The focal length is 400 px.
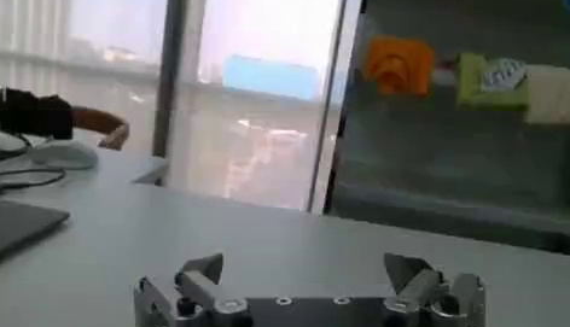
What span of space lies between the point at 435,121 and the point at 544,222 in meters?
0.510

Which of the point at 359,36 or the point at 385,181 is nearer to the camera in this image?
the point at 359,36

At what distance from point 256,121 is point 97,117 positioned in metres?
0.660

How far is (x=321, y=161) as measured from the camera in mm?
1705

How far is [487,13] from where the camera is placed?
145.5 centimetres

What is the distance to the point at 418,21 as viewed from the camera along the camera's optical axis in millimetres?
1468

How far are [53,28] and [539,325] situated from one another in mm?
2001

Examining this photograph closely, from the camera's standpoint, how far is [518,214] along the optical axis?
3.809ft

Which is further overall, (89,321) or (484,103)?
(484,103)

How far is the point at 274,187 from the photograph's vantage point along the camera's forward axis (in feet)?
5.850

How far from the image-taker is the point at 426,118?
1.494 meters

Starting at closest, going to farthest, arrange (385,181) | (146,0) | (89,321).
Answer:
1. (89,321)
2. (385,181)
3. (146,0)

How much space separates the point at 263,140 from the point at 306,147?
18.8cm

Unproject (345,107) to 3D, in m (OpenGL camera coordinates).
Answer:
(0.156, 0.142, -1.023)

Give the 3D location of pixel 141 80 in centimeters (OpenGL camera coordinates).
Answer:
(-63.4, 36.9, -175.7)

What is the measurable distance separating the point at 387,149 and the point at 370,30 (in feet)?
1.455

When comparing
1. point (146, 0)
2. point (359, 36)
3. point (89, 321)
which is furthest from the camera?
point (146, 0)

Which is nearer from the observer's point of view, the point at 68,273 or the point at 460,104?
the point at 68,273

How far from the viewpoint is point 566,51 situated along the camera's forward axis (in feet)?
4.811

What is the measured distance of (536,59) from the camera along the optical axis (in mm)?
1479

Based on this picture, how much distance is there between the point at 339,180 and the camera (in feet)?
3.911

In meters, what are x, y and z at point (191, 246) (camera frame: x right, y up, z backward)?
(-0.099, -0.088, -0.419)

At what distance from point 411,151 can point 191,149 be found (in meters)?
0.939
